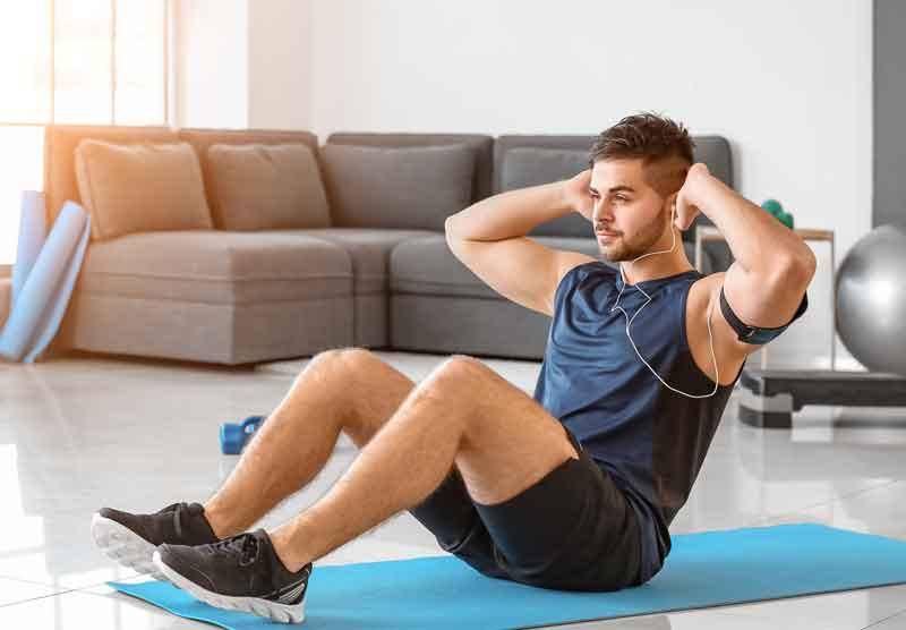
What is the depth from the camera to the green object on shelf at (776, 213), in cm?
589.5
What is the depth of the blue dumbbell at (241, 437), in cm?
438.3
